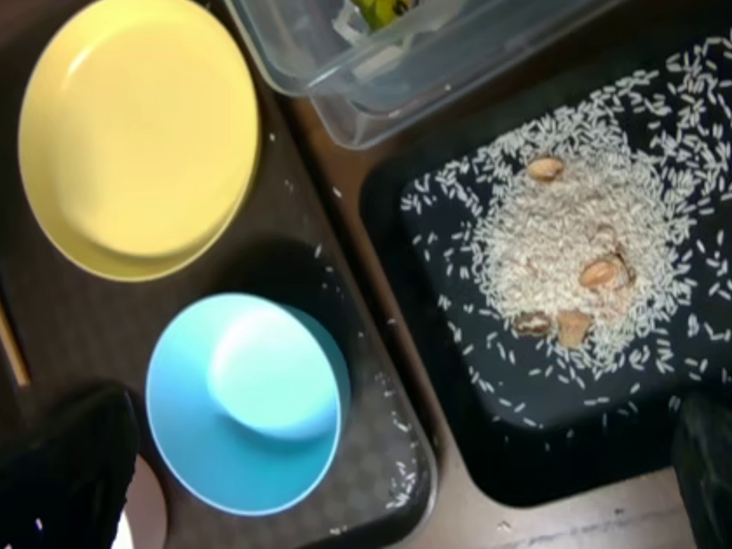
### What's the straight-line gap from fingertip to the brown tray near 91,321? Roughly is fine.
14 in

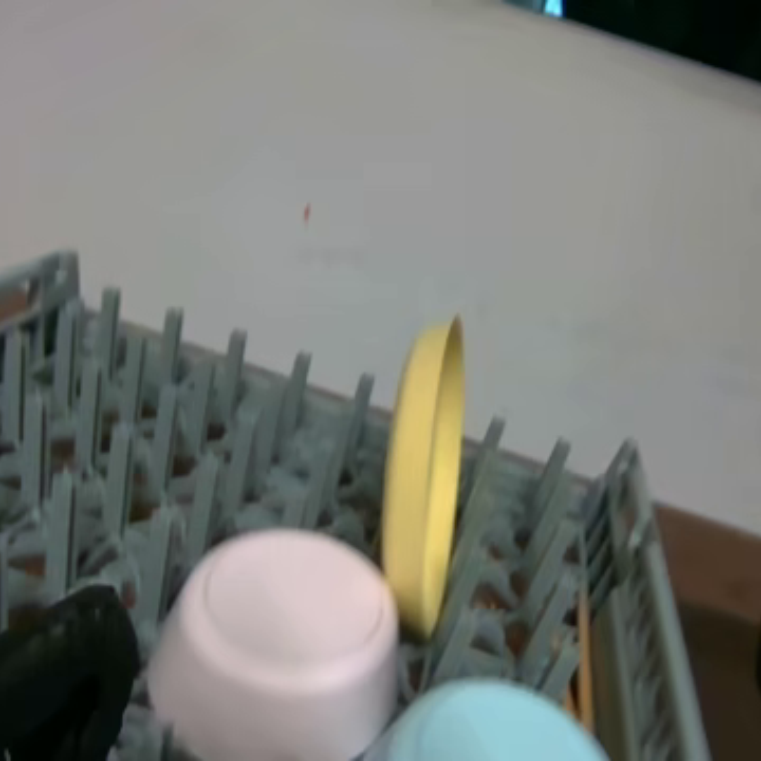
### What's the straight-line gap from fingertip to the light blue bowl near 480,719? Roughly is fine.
9 in

